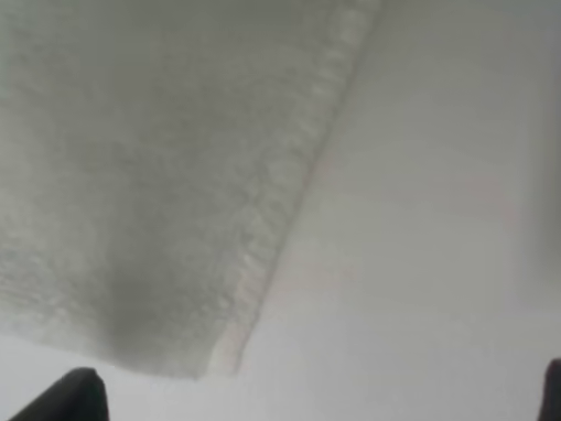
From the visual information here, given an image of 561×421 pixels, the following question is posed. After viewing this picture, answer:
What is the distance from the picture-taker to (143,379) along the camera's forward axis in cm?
14.7

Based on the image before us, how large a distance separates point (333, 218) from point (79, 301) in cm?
5.5

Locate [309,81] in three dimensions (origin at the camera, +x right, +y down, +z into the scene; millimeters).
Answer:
(5, -23, 119)

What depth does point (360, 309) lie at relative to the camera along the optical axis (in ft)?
0.45

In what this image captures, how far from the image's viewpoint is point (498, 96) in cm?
11.9

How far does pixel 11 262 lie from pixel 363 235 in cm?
7.0

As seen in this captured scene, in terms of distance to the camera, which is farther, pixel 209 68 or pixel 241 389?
pixel 241 389

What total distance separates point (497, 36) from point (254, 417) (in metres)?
0.09

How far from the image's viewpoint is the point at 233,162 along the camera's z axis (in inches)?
4.95

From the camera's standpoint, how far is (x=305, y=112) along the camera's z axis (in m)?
0.12

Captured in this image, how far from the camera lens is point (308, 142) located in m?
0.12

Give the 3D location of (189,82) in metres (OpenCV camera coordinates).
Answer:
(-0.016, -0.023, 0.120)

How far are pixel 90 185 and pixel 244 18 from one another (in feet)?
0.14

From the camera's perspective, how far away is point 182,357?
0.471 ft

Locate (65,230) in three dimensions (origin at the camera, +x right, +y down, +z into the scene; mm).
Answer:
(-42, 4, 133)

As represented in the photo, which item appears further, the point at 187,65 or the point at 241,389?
the point at 241,389

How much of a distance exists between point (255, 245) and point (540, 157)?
5.6cm

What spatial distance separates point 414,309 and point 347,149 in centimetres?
3.7

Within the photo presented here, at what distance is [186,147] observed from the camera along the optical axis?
0.410 ft

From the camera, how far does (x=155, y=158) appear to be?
0.413ft

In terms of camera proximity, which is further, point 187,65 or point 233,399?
point 233,399
